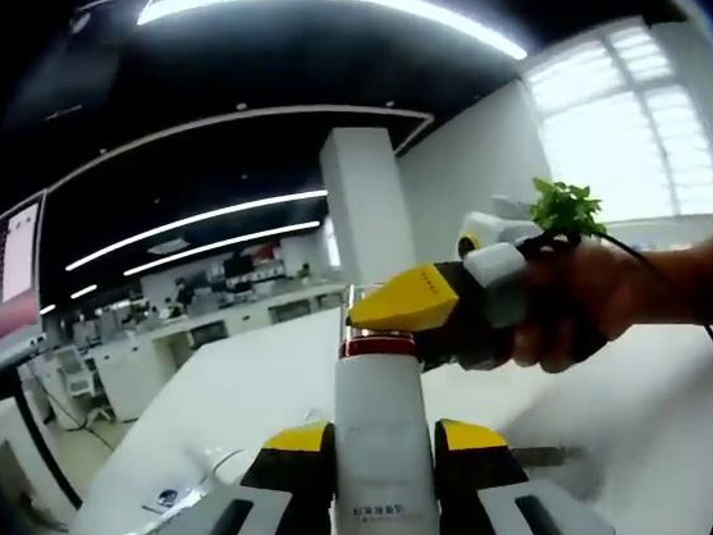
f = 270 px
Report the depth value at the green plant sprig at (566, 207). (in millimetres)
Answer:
784 millimeters
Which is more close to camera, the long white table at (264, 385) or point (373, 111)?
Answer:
the long white table at (264, 385)
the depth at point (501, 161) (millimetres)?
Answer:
2552 millimeters
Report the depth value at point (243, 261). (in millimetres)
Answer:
5042 millimeters
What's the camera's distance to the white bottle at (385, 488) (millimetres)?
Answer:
67 millimeters
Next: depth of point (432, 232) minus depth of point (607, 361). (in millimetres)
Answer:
3704 millimeters
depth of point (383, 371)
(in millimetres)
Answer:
108 millimeters
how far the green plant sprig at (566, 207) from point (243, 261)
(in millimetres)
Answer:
5206 millimeters
